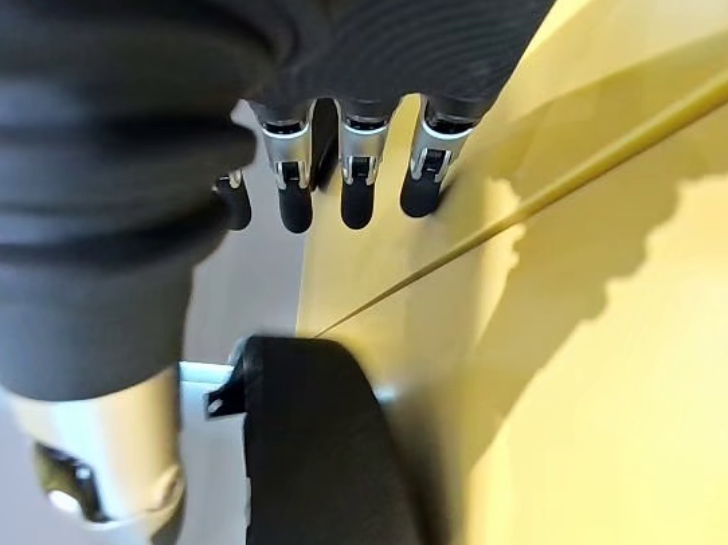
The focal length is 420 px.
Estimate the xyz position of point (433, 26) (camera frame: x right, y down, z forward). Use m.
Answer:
(0.012, -0.043, 0.076)

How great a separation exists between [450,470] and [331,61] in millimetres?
99

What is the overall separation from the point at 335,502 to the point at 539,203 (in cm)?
10.8

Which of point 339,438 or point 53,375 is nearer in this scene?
point 53,375

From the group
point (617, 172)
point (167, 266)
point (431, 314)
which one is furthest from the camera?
point (431, 314)

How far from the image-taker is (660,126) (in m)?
0.10

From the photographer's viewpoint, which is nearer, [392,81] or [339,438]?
[392,81]

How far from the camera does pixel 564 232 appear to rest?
0.09 metres

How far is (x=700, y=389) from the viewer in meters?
0.08

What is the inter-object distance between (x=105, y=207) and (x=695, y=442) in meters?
0.11

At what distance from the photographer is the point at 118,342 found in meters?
0.07

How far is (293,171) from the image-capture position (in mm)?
165

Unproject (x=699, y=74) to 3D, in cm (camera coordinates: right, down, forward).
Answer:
(6.9, -4.1, 9.3)

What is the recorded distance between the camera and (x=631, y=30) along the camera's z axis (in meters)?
0.11

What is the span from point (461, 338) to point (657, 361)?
0.04 metres

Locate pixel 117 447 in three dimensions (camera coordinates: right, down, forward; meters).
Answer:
(-0.050, 0.035, 0.082)

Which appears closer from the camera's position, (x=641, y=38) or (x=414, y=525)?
(x=641, y=38)

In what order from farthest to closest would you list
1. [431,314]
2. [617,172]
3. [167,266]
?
[431,314]
[617,172]
[167,266]

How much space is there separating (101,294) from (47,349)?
0.02 m

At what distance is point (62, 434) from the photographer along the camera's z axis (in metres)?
0.08

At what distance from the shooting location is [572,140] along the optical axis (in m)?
0.10

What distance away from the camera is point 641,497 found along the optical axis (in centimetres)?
8.8

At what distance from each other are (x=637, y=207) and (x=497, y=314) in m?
0.04
